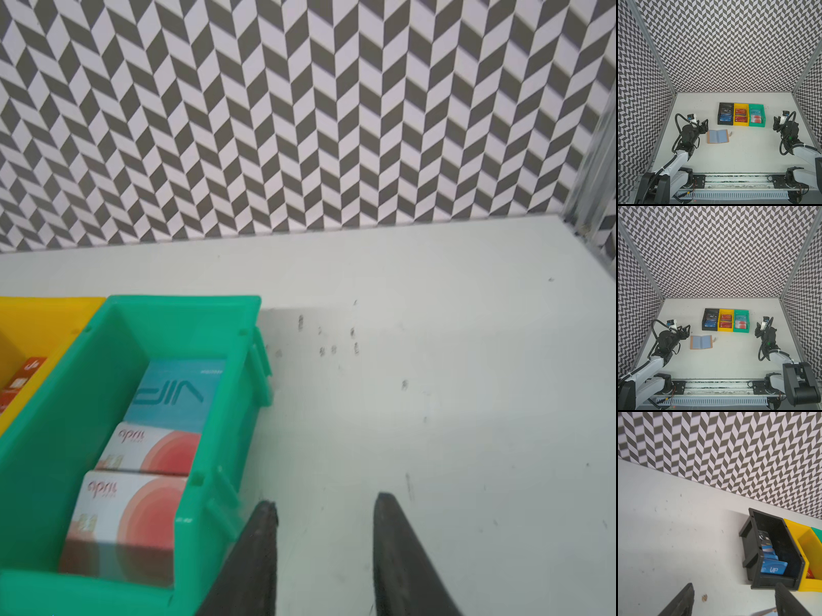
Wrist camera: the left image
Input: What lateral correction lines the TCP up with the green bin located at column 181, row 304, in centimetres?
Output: Looks like 8.4 centimetres to the left.
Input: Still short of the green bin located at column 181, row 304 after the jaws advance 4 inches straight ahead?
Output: Yes.
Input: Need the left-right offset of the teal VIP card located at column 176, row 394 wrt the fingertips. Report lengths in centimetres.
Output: Looks like 9.4 centimetres to the left.
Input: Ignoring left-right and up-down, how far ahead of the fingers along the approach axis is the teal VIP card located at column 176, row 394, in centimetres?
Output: 14.7 centimetres more.
